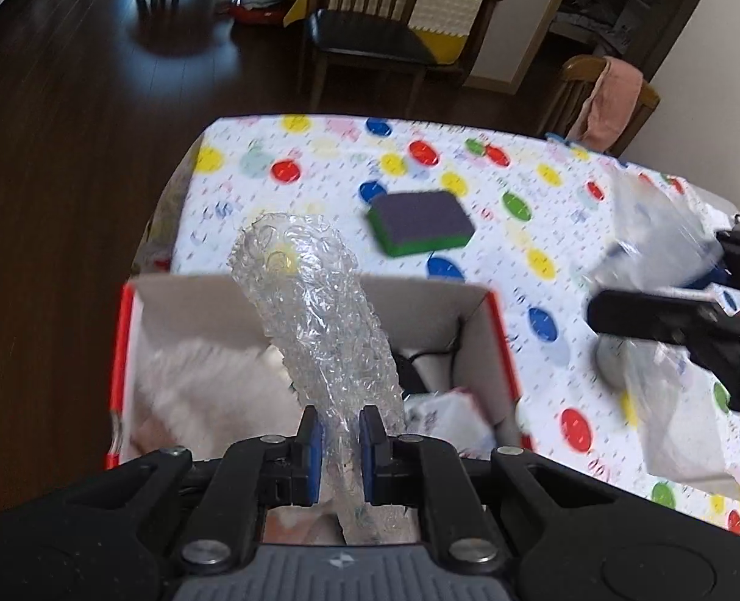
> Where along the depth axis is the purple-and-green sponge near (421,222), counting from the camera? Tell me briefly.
48.7 cm.
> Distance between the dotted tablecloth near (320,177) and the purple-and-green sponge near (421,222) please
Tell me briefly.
Somewhere around 13.6 cm.
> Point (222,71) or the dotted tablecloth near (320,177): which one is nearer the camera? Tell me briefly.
The dotted tablecloth near (320,177) sits closer.
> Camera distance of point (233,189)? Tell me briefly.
Close to 48.6 cm.
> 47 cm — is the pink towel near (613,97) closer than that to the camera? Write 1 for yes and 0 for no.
0
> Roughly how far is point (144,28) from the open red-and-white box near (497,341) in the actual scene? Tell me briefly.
About 255.6 cm.
